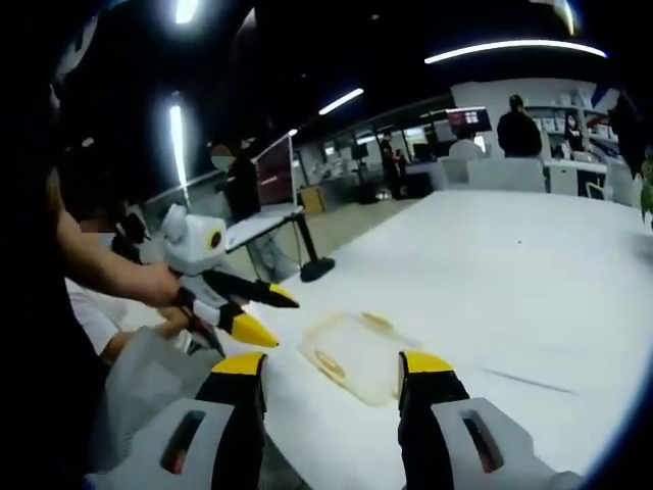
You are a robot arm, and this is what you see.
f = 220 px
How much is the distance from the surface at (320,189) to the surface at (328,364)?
4.53 metres
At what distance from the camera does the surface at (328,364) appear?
0.25 metres
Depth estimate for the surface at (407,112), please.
3.60 metres
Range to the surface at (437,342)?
0.25 metres
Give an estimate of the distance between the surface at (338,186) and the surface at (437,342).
4.85 metres
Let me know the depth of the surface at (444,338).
0.25 metres
